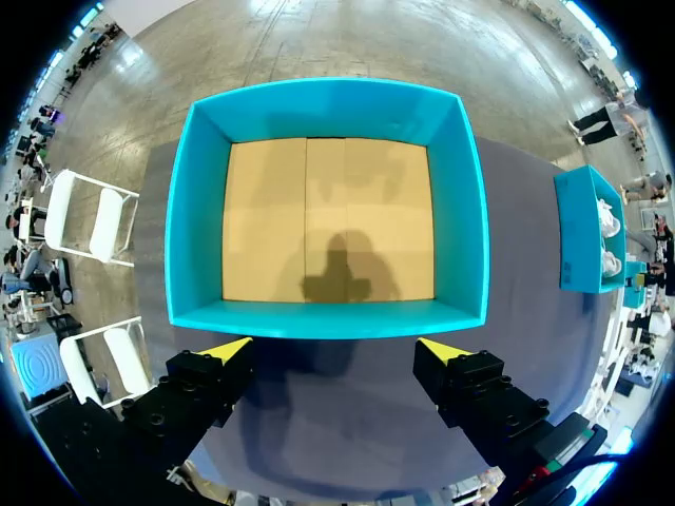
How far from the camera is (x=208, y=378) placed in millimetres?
61

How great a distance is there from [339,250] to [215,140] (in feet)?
0.896

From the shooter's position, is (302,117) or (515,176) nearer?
(302,117)

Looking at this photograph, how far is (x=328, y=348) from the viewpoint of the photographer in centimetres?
34.6

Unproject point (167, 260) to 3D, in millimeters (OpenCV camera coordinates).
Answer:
(-198, 3, 207)

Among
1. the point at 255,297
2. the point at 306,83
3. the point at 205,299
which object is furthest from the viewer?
the point at 255,297

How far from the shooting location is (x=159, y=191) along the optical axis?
34.5 cm

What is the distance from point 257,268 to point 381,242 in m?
0.199

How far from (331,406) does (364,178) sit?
0.404 meters

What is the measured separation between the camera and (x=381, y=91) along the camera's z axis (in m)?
0.224

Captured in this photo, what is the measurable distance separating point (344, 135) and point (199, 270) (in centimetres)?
31.2

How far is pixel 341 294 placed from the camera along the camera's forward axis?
13.41 inches

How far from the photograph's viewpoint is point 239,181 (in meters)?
0.341

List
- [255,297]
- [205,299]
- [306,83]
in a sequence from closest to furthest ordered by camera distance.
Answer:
[306,83]
[205,299]
[255,297]

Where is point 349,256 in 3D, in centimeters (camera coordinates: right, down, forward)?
(2.1, -0.2, 34.2)

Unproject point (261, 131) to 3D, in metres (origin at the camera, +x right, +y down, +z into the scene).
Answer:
(-0.124, -0.211, 0.312)

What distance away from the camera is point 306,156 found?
342mm

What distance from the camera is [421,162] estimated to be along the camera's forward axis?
0.342 m

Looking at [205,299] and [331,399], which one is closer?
[205,299]

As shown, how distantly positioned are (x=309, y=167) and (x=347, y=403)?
0.419 m

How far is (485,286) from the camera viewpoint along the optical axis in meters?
0.208

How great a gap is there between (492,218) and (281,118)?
1.350 ft

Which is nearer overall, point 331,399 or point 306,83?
point 306,83
